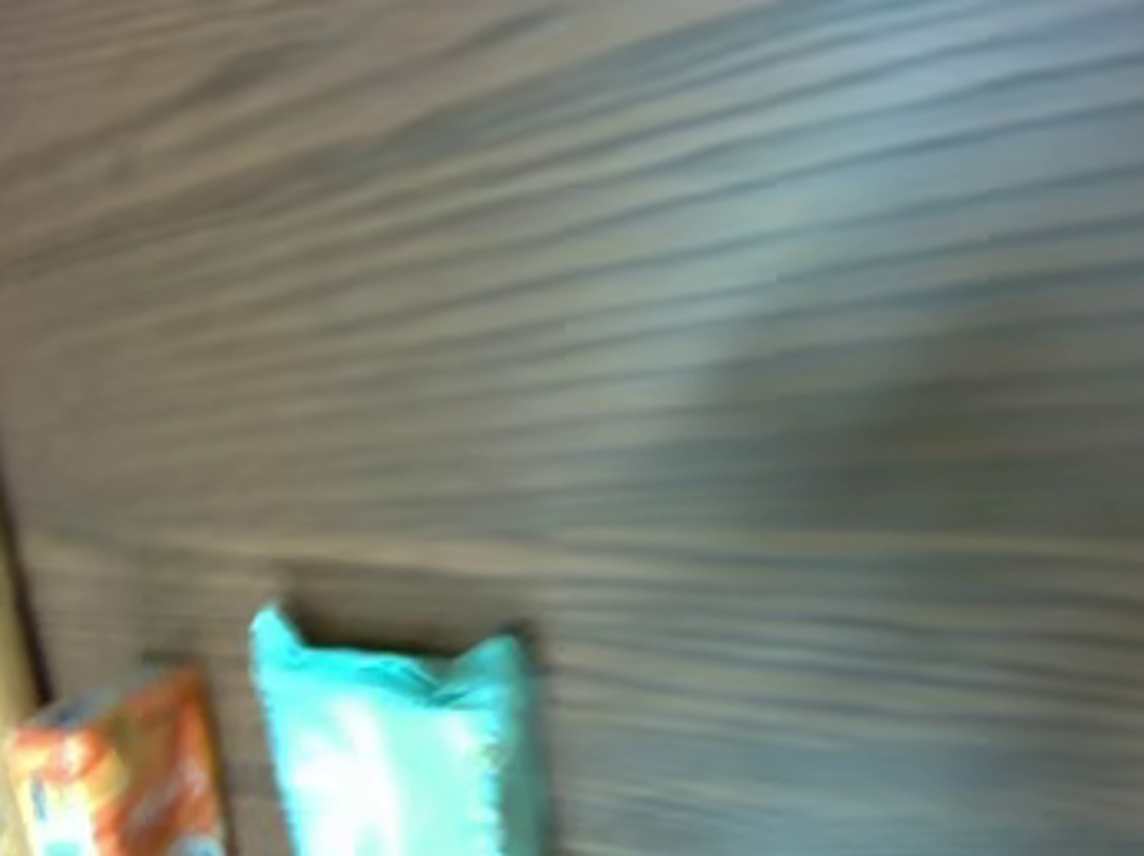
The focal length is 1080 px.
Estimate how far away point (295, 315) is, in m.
0.275
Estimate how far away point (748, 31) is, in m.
0.223
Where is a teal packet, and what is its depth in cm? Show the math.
Position in the image: (408, 758)
Edges: (295, 847), (544, 813)
Size in the image = √((544 − 295)² + (847 − 813)²) = 251 px
True size ≈ 6.9 cm
Depth = focal length × true size ÷ size in the image = 1080 × 6.9 ÷ 251 = 29.7 cm
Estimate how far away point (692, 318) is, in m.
0.243
